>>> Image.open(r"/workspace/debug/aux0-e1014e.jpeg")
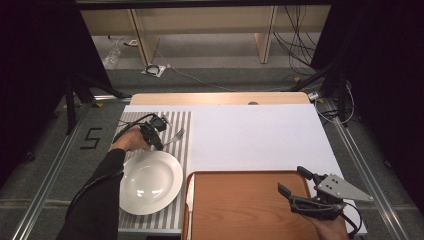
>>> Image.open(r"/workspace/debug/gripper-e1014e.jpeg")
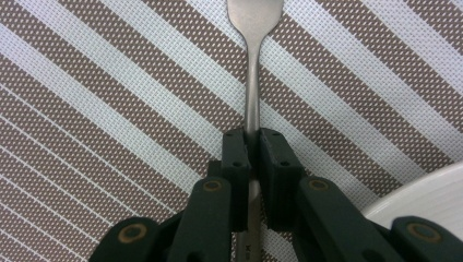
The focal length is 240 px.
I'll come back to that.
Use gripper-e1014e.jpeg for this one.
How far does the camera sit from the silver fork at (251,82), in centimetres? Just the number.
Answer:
10.6
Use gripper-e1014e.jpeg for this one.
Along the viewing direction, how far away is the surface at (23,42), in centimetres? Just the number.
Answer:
11.3
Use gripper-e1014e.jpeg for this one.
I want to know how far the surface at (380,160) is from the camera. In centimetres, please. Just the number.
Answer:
11.7
